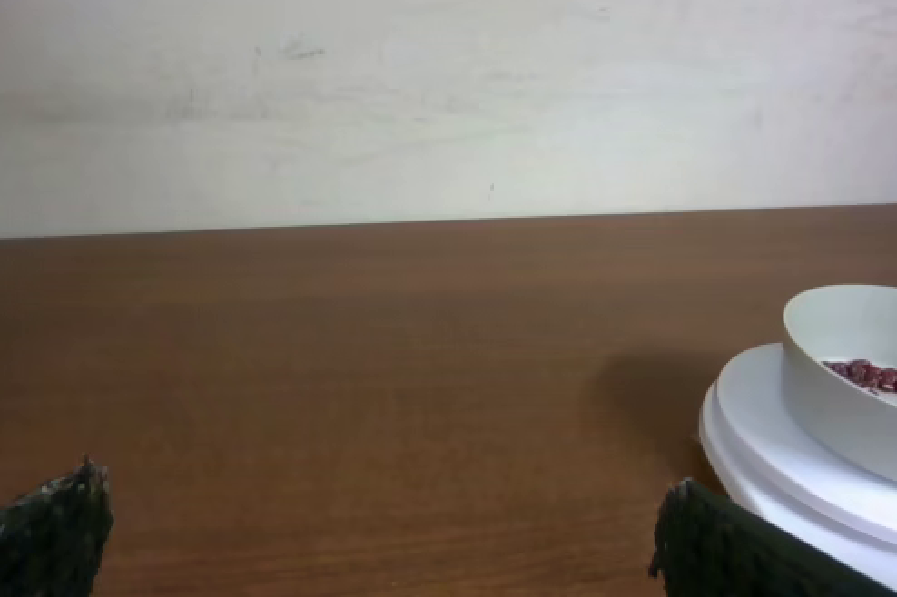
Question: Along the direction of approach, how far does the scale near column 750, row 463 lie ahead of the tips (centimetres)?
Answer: 15.0 centimetres

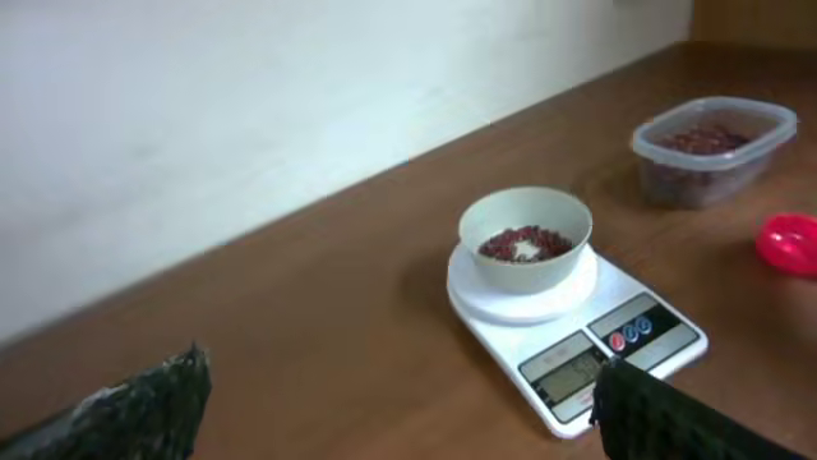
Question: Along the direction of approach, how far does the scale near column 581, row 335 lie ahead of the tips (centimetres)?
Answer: 20.5 centimetres

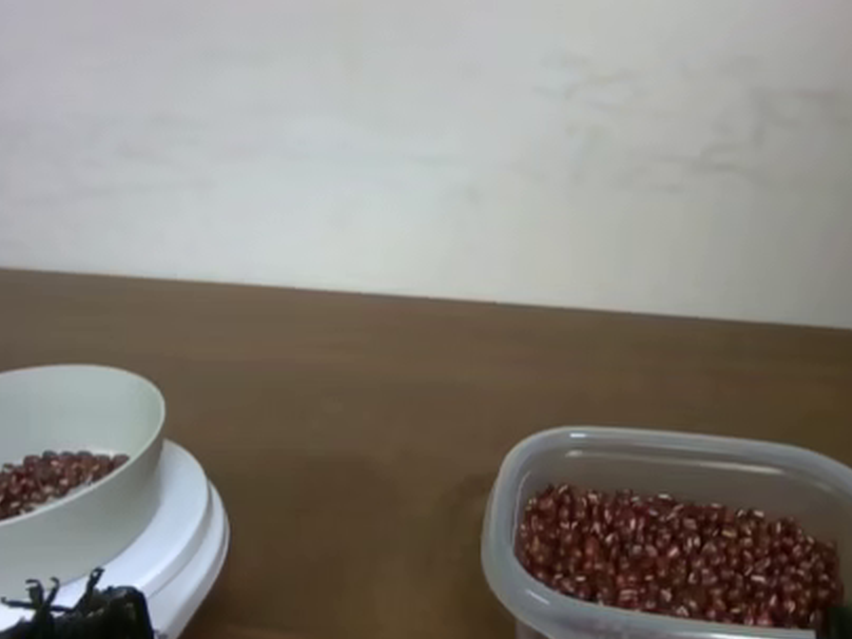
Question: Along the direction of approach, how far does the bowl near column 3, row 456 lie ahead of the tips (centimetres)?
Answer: 20.4 centimetres

